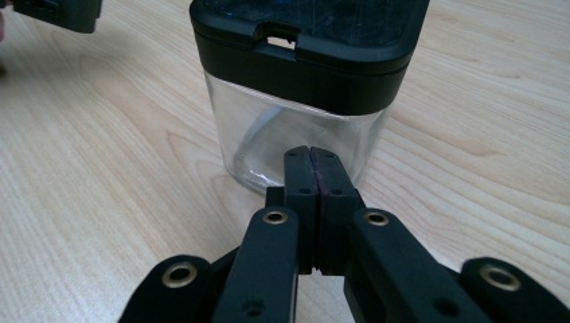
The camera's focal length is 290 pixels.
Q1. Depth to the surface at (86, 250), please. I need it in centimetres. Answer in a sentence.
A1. From where the picture was taken, the surface at (86, 250) is about 13 centimetres away.

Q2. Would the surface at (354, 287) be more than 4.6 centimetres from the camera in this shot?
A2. yes

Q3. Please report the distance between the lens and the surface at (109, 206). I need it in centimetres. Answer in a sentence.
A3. The z-distance from the camera to the surface at (109, 206) is 14 centimetres.

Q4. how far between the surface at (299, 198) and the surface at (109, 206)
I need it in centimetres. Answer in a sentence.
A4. The vector from the surface at (299, 198) to the surface at (109, 206) has a length of 11 centimetres.

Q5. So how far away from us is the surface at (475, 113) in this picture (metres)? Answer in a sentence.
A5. The distance between the lens and the surface at (475, 113) is 0.19 metres.

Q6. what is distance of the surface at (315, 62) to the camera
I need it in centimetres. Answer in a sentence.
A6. The camera sees the surface at (315, 62) at a depth of 8 centimetres.

